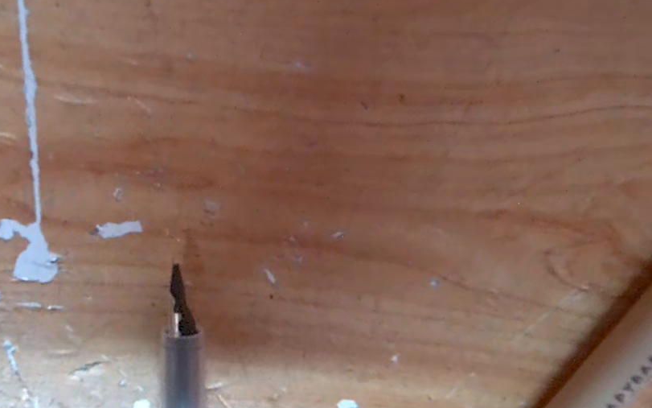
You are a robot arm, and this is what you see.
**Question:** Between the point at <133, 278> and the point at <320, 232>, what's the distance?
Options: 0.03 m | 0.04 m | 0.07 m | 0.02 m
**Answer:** 0.04 m

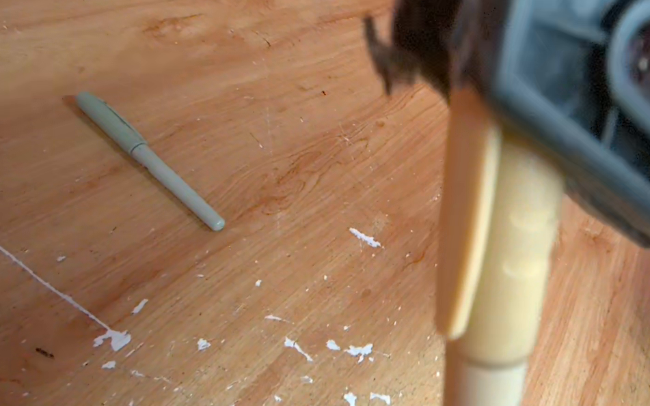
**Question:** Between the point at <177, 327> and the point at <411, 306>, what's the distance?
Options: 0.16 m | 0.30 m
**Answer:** 0.16 m

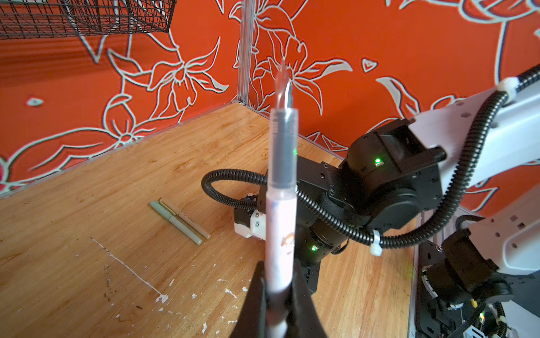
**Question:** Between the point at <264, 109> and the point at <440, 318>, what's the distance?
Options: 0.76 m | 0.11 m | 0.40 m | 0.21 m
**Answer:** 0.76 m

